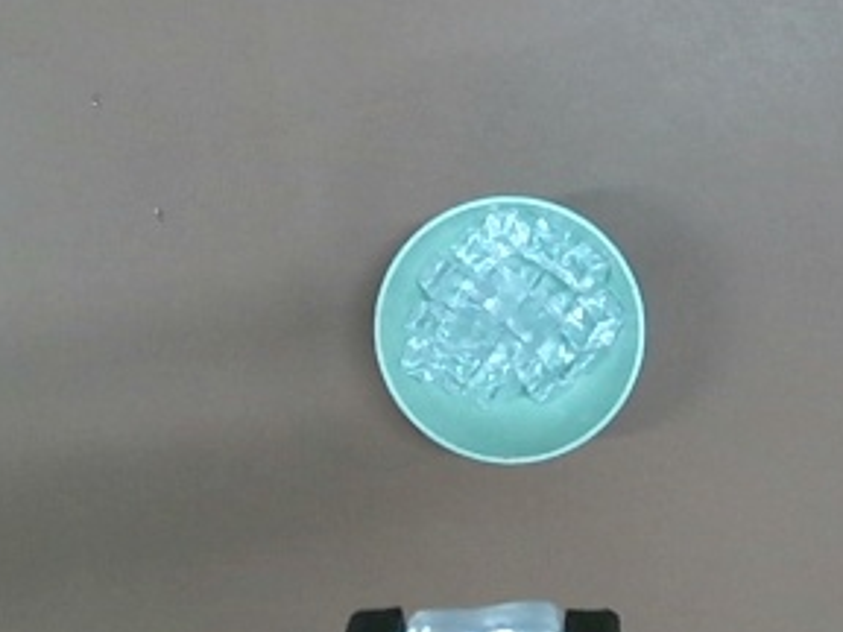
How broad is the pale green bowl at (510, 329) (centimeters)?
approx. 13.4 centimeters
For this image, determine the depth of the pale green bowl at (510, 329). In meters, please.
approx. 0.582 meters
